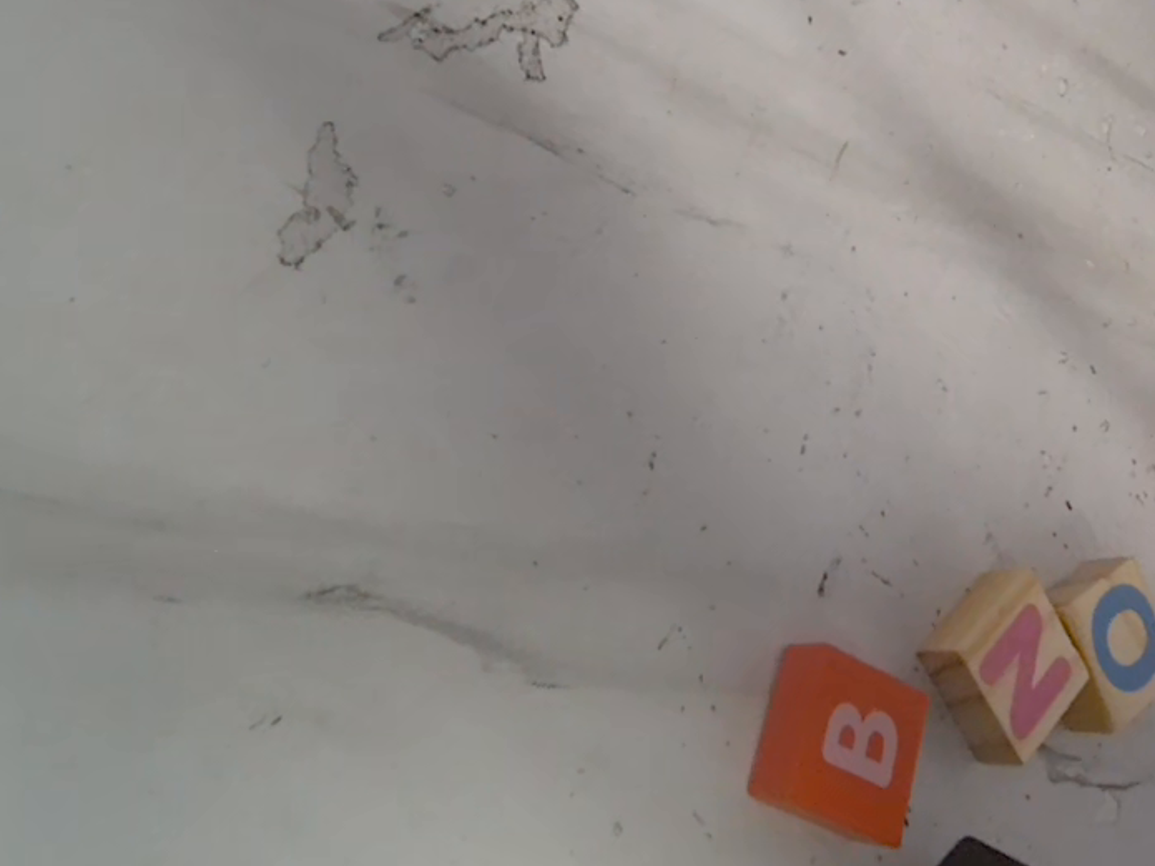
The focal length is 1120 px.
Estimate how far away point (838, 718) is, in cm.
22.3
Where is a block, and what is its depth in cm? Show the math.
Pixel: (843, 728)
Edges: (765, 723), (920, 762)
Size in the image = √((920 - 765)² + (762 - 723)²) = 160 px
Physical size ≈ 3.3 cm
Distance = focal length · physical size / size in the image = 1120 · 3.3 / 160 = 23.1 cm
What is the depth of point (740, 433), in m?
0.245
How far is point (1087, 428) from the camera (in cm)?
30.2
